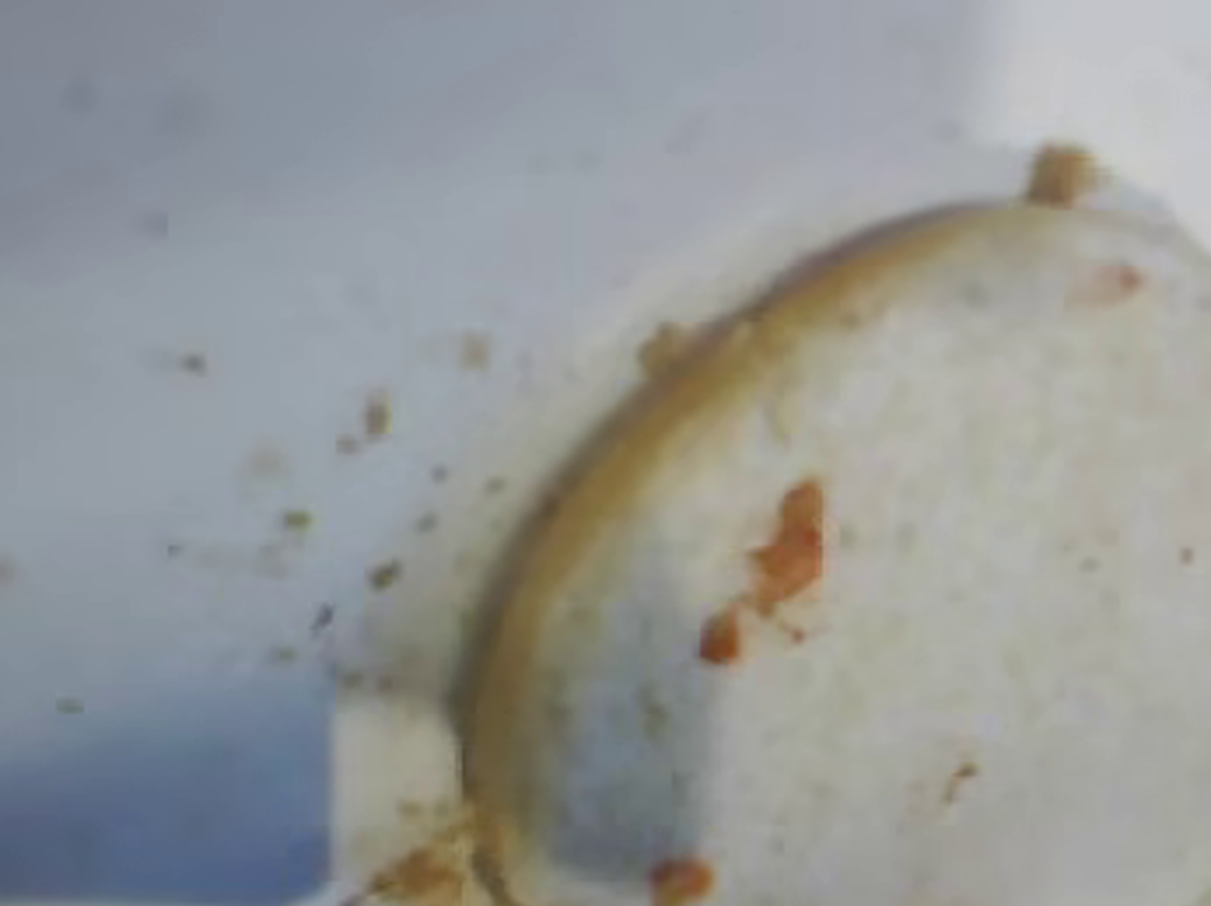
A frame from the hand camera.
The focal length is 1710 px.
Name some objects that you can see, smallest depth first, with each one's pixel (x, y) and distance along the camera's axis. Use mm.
- brown crumb: [670, 341], 137 mm
- brown crumb: [785, 564], 138 mm
- brown crumb: [722, 634], 140 mm
- brown crumb: [1058, 176], 148 mm

